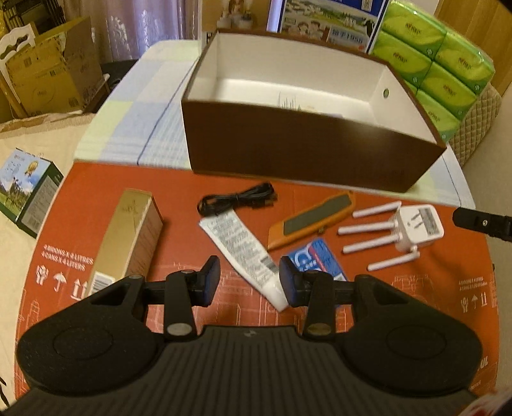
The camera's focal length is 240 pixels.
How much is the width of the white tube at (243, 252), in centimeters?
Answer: ~4.1 centimeters
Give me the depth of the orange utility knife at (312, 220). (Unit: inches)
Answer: ~11.0 inches
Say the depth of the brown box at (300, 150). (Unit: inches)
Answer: ~10.6 inches
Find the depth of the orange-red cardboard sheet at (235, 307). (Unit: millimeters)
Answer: ~235 millimeters
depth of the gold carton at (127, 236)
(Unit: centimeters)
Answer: ~20.1 centimeters
